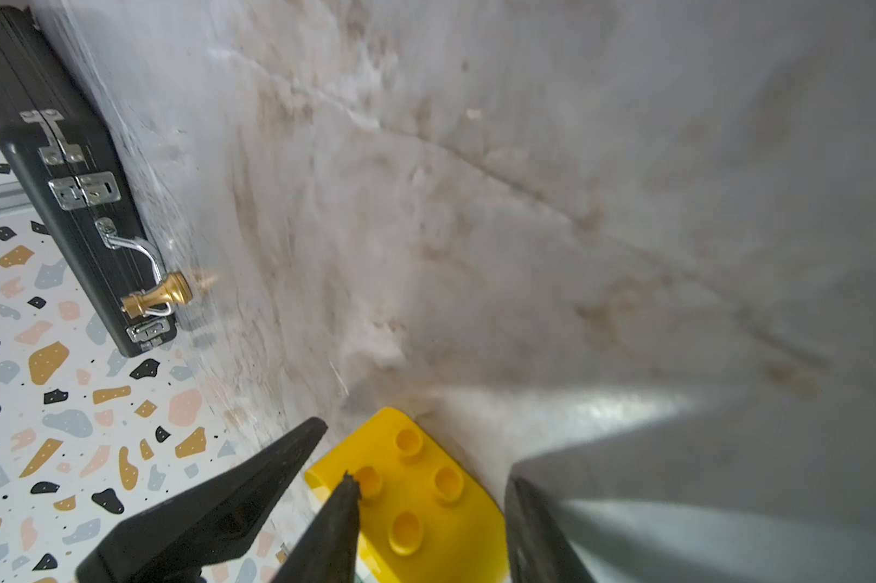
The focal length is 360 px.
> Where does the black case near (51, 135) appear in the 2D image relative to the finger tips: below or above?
above
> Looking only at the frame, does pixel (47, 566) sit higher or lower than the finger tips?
lower
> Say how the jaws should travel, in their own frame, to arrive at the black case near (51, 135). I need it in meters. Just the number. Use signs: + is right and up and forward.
[-0.294, 0.064, 0.230]
